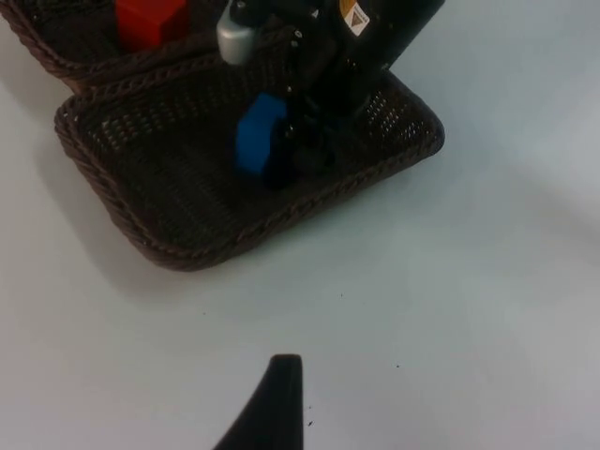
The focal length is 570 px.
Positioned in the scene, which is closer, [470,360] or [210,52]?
[470,360]

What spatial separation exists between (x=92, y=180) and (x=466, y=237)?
323 mm

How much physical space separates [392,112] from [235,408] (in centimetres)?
30.5

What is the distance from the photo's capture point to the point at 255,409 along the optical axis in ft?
0.30

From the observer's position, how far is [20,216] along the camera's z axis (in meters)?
0.47

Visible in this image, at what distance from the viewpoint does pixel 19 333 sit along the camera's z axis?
16.11 inches

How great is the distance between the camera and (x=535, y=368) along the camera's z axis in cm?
45.6

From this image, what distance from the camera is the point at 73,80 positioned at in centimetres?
47.3

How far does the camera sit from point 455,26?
73.1 cm

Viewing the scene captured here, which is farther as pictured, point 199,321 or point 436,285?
point 436,285

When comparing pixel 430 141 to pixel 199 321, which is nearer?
pixel 199 321

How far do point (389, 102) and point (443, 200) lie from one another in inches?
4.18

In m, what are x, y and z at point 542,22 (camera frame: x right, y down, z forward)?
(0.316, -0.284, 0.770)

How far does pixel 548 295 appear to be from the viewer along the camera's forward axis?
1.645 ft

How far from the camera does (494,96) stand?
0.66 m

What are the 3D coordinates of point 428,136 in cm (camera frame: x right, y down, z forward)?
(11.0, -8.8, 50.7)

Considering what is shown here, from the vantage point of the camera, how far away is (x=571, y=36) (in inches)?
29.94

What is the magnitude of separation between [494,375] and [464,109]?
31.2 centimetres

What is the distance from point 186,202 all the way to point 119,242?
2.45 inches

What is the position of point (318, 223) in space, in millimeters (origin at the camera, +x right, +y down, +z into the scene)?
(13, -11, 509)

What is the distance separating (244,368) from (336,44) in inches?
9.32

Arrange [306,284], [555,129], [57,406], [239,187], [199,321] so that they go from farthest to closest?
1. [555,129]
2. [239,187]
3. [306,284]
4. [199,321]
5. [57,406]

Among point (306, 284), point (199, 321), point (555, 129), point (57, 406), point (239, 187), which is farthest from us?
point (555, 129)
